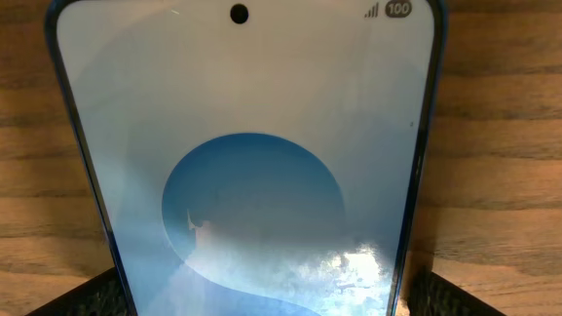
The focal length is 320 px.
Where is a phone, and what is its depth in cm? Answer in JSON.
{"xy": [249, 102], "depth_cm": 6.3}
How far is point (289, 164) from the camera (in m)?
0.069
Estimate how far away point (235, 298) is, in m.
0.087
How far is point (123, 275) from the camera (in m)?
0.084
